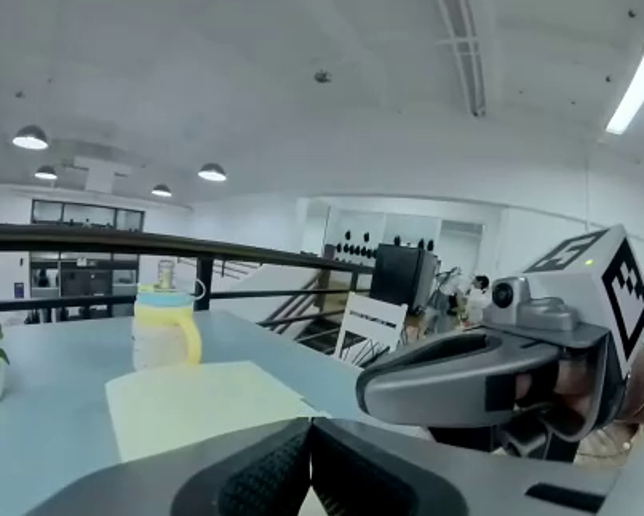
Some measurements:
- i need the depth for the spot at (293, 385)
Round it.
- Somewhere near 0.4 m.
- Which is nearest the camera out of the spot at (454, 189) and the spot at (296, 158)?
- Going with the spot at (454, 189).
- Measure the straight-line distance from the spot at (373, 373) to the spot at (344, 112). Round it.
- Straight line: 4.7 m.
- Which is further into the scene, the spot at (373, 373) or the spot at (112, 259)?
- The spot at (112, 259) is further.
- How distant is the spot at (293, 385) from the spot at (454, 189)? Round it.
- About 3.6 m.
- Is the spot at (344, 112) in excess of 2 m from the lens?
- Yes
